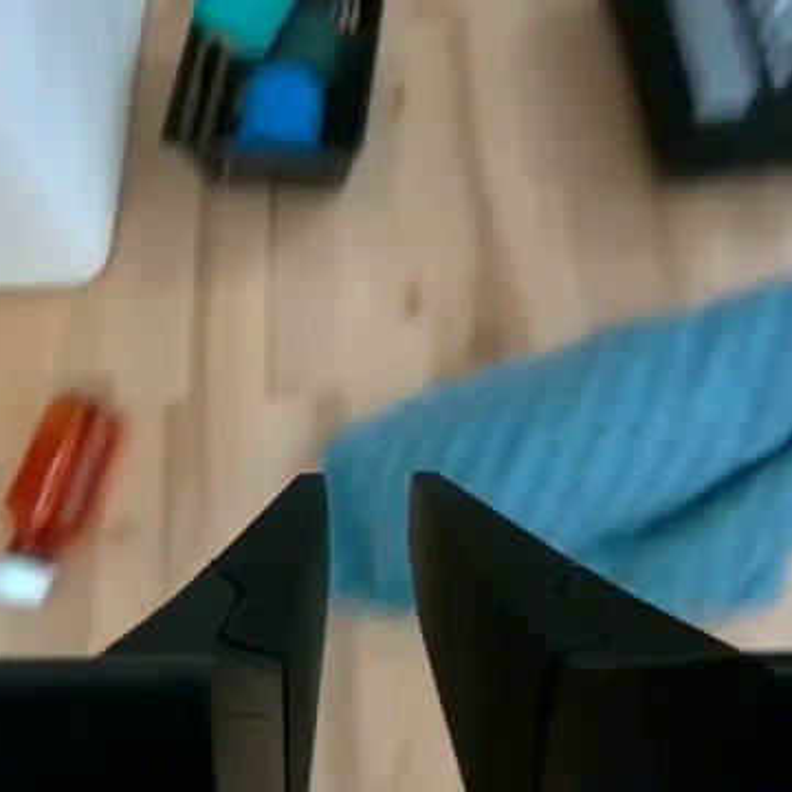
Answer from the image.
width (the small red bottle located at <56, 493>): 1.7 in.
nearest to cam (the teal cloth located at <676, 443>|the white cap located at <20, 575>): The teal cloth.
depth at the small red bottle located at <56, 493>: 14.0 in.
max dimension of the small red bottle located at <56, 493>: 4.2 in.
